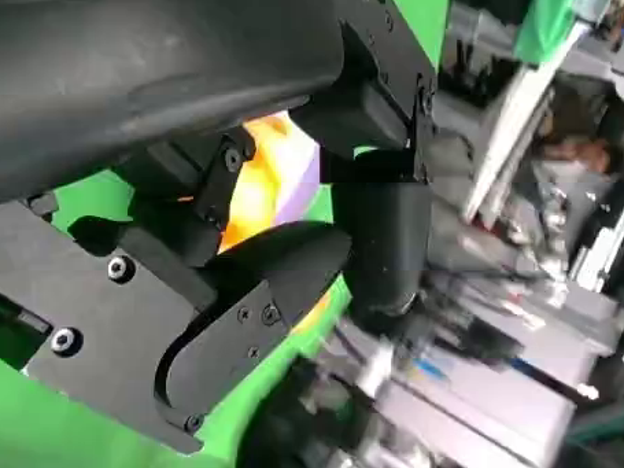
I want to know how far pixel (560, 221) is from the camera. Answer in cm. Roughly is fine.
About 228 cm.

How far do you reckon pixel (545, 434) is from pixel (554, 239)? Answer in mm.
About 1966 mm.

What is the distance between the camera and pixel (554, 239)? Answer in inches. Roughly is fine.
About 89 in.

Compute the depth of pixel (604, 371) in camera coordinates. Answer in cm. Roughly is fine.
About 439 cm.

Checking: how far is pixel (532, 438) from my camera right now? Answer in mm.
About 3593 mm.

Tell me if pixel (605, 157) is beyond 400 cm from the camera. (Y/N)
N.

